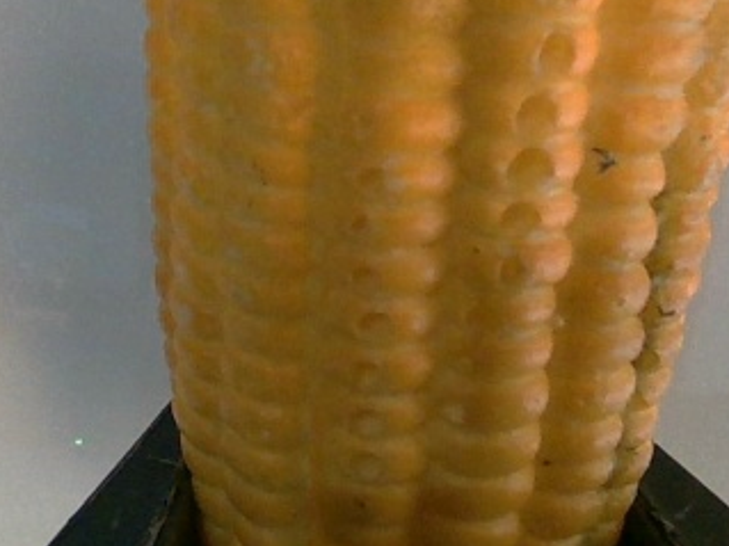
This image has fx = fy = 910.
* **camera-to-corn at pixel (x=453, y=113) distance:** 2 inches
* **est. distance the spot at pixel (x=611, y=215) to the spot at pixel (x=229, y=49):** 1 inch
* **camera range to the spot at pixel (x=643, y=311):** 3 inches
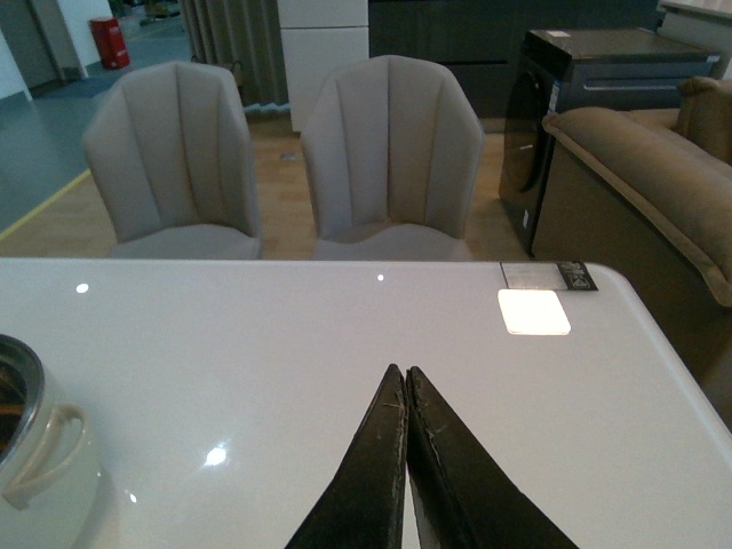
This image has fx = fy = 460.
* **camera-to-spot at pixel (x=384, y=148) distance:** 48 inches
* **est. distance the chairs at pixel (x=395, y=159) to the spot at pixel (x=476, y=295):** 25 inches
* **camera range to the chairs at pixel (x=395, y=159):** 48 inches
